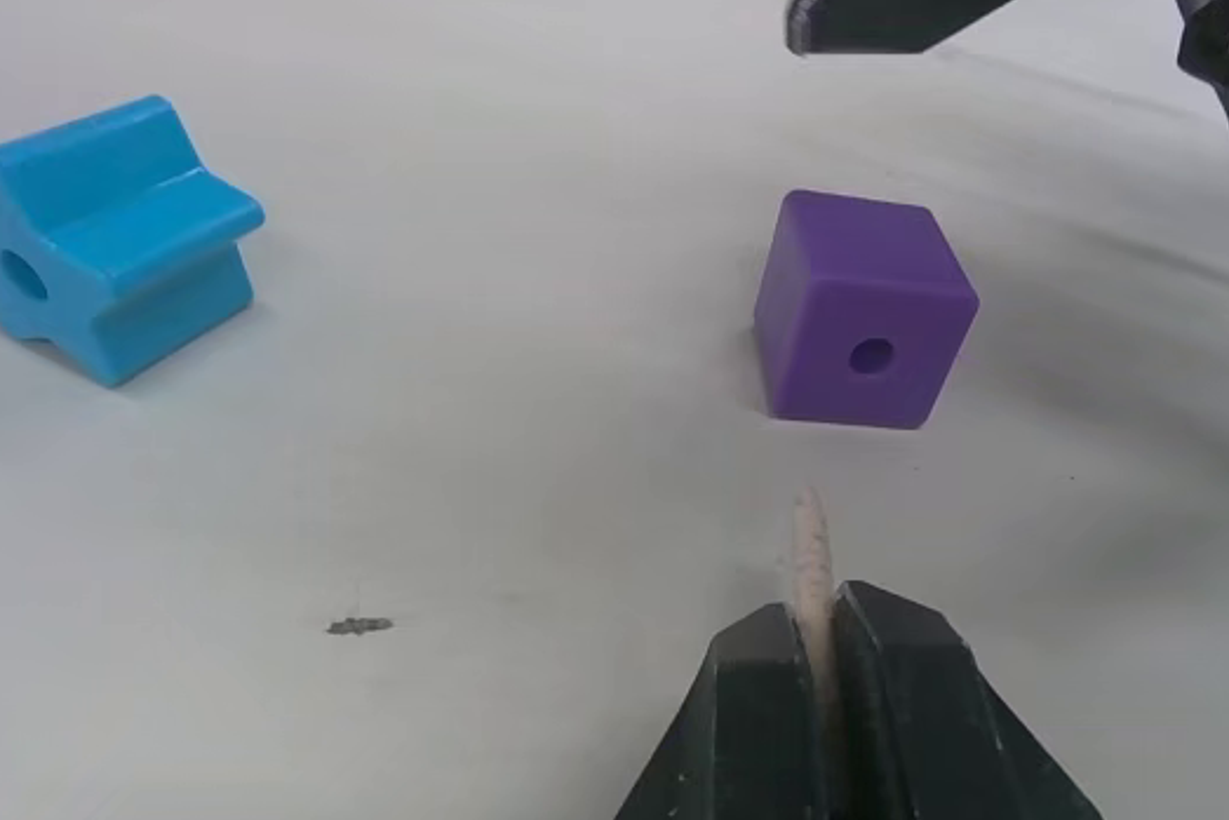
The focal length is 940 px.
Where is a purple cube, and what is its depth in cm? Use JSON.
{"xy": [868, 301], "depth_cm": 14.9}
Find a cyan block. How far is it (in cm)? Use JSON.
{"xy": [111, 231], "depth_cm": 13.3}
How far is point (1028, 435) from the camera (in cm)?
17.4
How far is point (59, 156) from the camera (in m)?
0.128
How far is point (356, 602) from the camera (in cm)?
12.2
